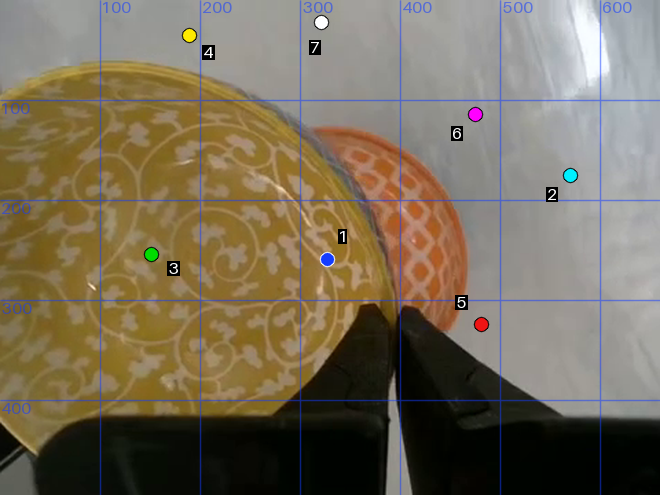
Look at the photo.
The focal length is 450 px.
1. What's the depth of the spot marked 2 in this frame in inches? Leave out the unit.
8.6
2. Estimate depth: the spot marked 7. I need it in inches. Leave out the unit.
9.1
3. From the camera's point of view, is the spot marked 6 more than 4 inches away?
yes
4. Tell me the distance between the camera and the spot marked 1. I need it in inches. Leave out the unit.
5.7
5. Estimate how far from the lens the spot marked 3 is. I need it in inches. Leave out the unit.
6.0
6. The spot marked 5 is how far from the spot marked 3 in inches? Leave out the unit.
7.1
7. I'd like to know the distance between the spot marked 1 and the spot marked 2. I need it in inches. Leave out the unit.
5.8
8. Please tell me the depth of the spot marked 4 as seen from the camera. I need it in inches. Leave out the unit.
10.0
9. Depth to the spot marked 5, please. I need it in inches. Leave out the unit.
9.8
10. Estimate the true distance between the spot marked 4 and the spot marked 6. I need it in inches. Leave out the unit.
6.5
